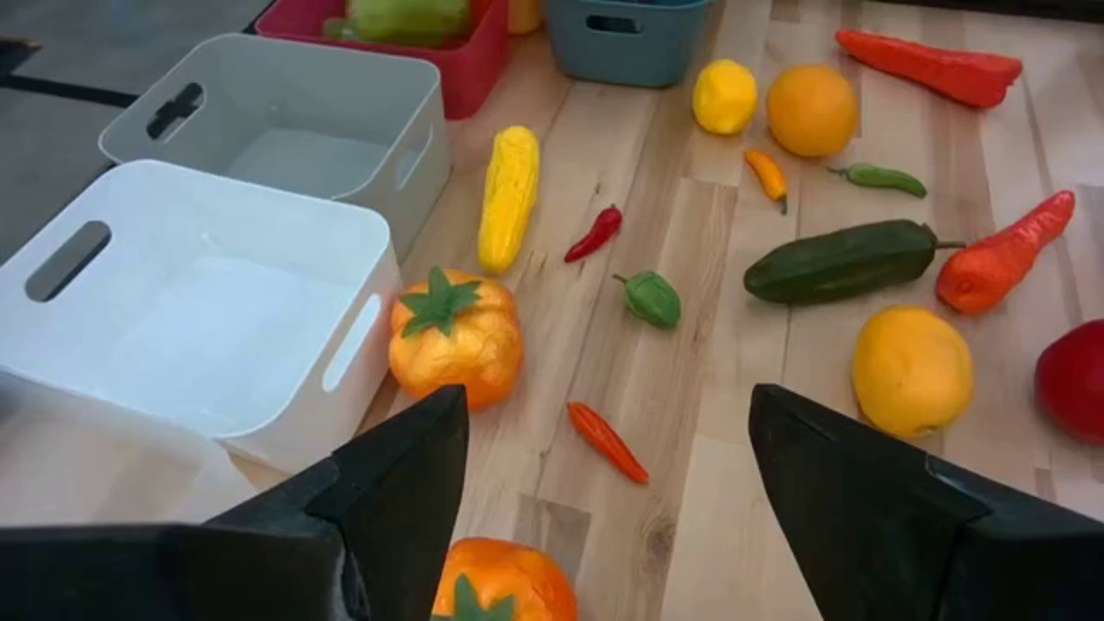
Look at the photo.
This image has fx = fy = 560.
Query: A scan reads the image's pixels row by row starting from the top. Which does it reach first, the orange tomato at pixel <508, 570> or the orange carrot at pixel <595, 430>?
Result: the orange carrot
Query: With focus locked on the green cucumber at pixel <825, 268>, does the orange tomato at pixel <508, 570> sit in front of the focus or behind the focus?
Result: in front of the focus
Query: Which side edge of the image does the green cucumber fail to be nearer to than the orange tomato at pixel <508, 570>, left or right?
Result: left
Query: If someone blew on the green cucumber from the side facing away from the middle of the photo, which way would it drift in the image, left or right?
Result: left
